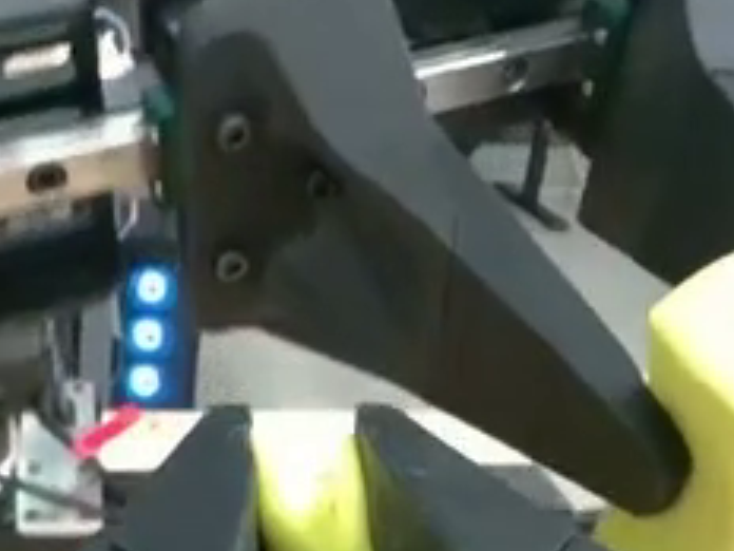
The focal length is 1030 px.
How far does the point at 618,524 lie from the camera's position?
0.438ft

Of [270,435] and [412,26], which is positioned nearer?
[270,435]

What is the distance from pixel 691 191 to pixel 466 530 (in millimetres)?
106

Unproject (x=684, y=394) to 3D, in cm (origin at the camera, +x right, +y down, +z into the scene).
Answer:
(3.6, 1.4, 12.4)

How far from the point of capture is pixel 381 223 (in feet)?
0.471

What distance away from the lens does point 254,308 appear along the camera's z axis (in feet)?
0.538

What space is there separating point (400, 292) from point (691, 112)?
0.057 metres

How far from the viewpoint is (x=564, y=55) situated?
18.3 cm

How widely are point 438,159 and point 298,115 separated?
19 millimetres

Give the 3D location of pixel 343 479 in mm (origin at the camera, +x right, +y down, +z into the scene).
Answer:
(-2, 19, 97)

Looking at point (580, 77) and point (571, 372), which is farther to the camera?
point (580, 77)

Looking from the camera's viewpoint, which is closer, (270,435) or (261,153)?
(270,435)

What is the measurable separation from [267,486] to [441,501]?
17mm

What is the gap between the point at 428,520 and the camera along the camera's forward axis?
0.084 metres

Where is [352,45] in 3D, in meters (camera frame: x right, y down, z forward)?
(-0.002, -0.031, 0.143)

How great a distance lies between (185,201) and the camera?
149 mm

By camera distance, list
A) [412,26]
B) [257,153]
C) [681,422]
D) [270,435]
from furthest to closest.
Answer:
1. [412,26]
2. [257,153]
3. [681,422]
4. [270,435]

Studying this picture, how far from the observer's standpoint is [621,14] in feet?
0.606

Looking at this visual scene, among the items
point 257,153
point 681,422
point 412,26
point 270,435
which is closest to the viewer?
point 270,435

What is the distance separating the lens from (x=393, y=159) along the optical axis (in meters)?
0.140

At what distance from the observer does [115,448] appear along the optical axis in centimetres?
65.8

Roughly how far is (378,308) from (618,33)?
0.070 meters
